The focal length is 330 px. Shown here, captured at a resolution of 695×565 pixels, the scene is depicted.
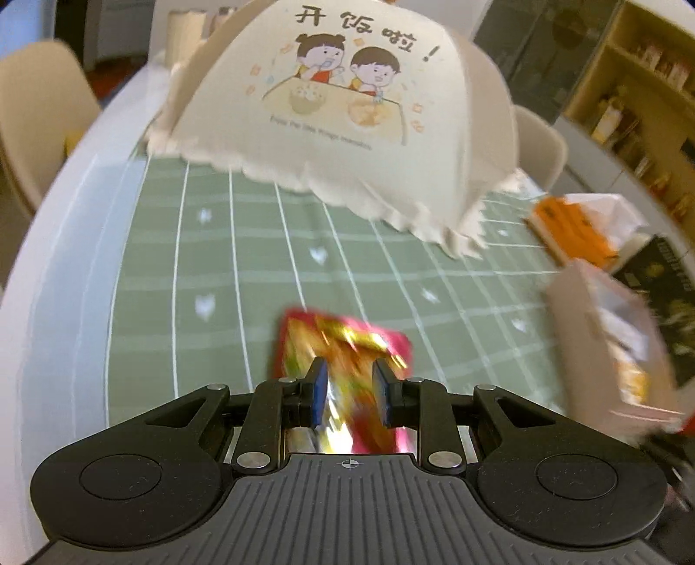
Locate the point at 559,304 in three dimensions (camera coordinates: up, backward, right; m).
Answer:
(-0.020, -0.337, 0.258)

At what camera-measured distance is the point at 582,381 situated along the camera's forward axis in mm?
263

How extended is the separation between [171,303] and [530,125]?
3.996 ft

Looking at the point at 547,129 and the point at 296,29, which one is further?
the point at 547,129

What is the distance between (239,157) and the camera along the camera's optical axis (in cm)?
32.9

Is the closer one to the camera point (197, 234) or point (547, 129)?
point (197, 234)

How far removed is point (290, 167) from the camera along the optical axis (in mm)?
336

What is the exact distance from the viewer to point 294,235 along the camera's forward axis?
0.943 feet

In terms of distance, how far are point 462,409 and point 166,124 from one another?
0.447 meters

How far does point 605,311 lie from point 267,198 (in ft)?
1.440

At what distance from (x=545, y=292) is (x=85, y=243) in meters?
0.508

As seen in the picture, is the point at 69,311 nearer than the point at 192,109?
Yes

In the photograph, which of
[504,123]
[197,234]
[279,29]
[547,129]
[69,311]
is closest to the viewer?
[69,311]

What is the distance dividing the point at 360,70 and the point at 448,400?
354 mm

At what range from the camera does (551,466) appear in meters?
0.051

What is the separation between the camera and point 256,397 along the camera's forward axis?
87mm

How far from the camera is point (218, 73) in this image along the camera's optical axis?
297 mm

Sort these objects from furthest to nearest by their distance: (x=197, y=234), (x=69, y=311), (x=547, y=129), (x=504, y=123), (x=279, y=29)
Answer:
(x=547, y=129), (x=504, y=123), (x=279, y=29), (x=197, y=234), (x=69, y=311)

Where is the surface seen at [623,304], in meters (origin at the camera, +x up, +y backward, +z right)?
(-0.026, -0.359, 0.415)

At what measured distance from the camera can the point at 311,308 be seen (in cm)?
24.3

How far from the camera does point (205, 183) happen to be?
297 millimetres

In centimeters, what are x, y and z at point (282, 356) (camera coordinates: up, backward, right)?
(-4.5, -20.7, -4.3)

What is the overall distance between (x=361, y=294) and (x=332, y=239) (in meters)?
0.064
